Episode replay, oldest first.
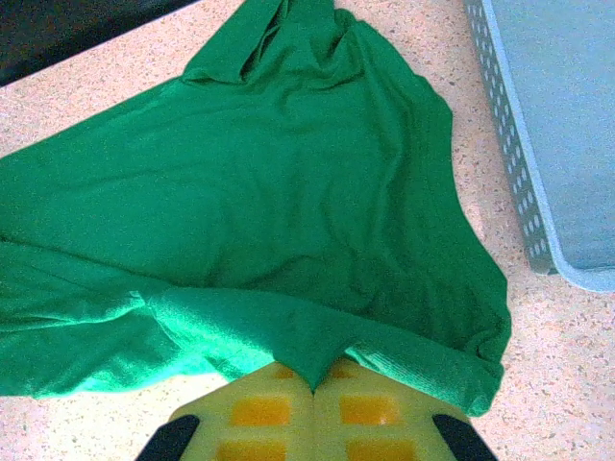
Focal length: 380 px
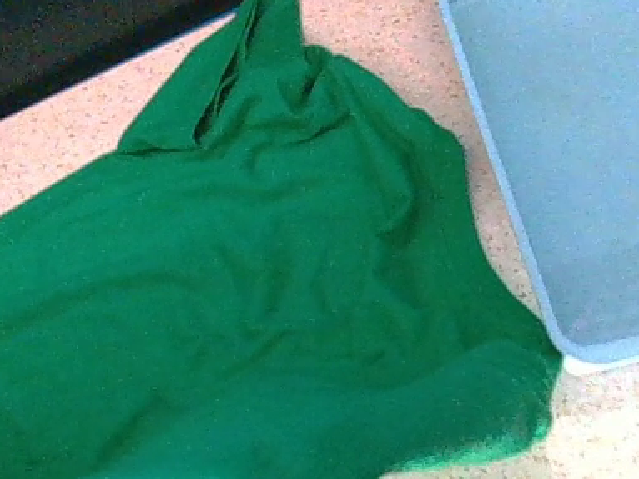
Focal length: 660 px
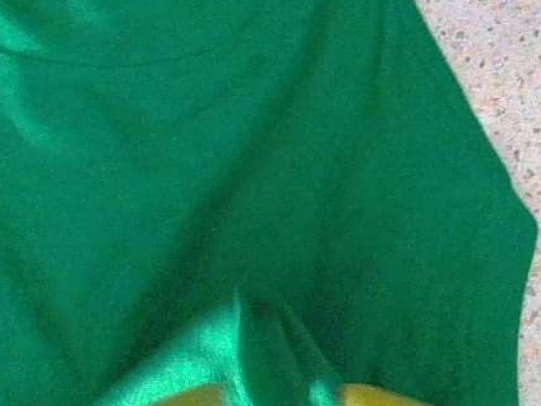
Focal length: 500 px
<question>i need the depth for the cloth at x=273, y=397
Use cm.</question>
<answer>18.0 centimetres.</answer>
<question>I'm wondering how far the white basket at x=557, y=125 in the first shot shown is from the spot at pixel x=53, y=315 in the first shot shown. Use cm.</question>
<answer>46.2 centimetres.</answer>
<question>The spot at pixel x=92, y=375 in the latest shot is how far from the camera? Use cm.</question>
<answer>20.2 centimetres.</answer>
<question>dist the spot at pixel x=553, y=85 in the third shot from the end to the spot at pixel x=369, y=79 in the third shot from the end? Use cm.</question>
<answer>13.7 centimetres.</answer>
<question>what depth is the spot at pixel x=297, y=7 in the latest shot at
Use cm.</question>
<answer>19.6 centimetres.</answer>
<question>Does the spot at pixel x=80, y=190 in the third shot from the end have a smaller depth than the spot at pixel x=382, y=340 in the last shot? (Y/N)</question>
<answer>N.</answer>
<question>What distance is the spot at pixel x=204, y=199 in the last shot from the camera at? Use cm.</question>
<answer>20.0 centimetres.</answer>
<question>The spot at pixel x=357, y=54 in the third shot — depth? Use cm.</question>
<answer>19.5 centimetres.</answer>
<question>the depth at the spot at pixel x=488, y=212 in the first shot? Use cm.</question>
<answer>27.9 centimetres.</answer>
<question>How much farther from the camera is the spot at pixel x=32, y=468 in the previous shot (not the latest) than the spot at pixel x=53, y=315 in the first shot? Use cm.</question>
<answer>6.5 centimetres.</answer>
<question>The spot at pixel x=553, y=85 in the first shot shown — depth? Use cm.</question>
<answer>27.6 centimetres.</answer>
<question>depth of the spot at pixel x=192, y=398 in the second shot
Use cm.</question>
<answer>40.3 centimetres.</answer>
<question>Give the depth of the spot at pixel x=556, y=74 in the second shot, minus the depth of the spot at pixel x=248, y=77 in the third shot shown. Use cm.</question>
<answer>21.3 centimetres.</answer>
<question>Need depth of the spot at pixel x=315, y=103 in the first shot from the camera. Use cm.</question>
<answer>32.7 centimetres.</answer>
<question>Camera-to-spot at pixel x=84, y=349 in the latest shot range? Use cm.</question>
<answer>20.3 centimetres.</answer>
